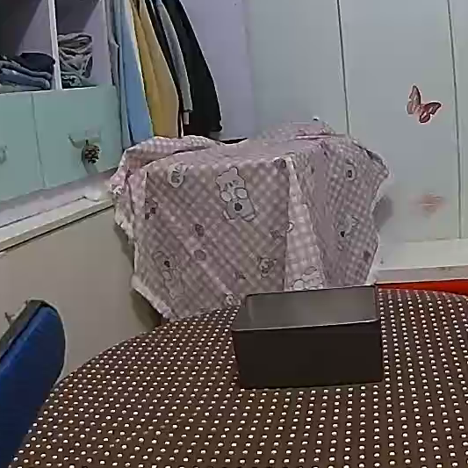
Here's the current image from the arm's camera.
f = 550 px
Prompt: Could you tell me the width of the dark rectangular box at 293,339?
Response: 13.5 centimeters

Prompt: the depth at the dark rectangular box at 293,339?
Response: 48.0 centimeters

